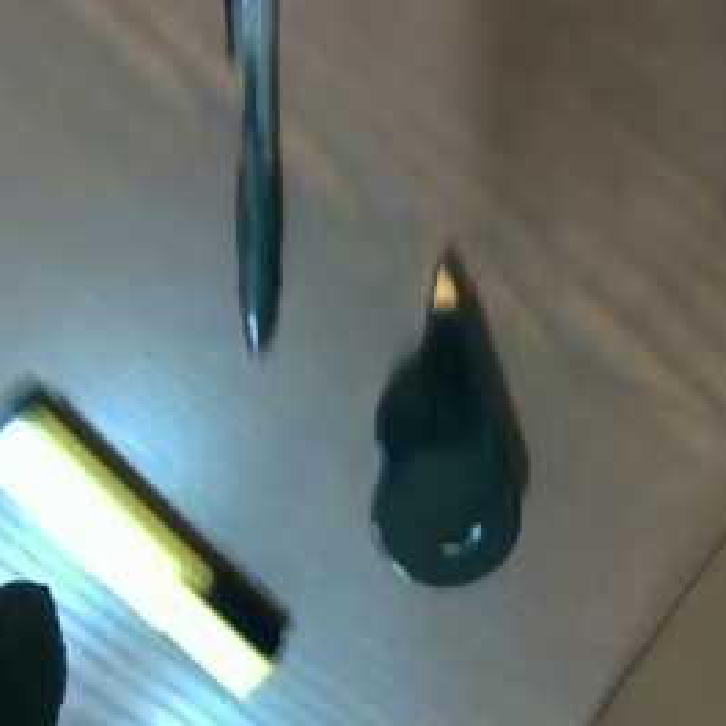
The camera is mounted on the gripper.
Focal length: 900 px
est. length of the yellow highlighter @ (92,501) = 11 cm
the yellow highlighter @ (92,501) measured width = 3 cm
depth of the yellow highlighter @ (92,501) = 27 cm
